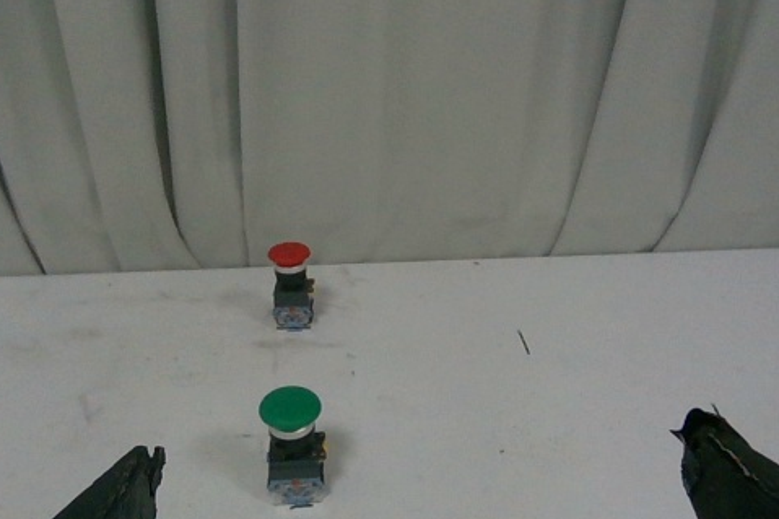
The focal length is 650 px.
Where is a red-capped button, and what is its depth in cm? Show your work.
Pixel: (288, 254)
Edges: (269, 254), (309, 254)
Size in the image = 309 - 269 = 40 px
True size ~ 3.7 cm
Distance from the camera = focal length * true size / size in the image = 650 * 3.7 / 40 = 60.1 cm
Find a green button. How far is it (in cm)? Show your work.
Pixel: (288, 409)
Edges: (264, 421), (315, 395)
Size in the image = sqrt((315 - 264)**2 + (421 - 395)**2) = 57 px
True size ~ 3.6 cm
Distance from the camera = focal length * true size / size in the image = 650 * 3.6 / 57 = 41.1 cm
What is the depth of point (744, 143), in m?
0.64
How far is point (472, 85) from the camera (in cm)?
60.5
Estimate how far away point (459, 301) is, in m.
0.65
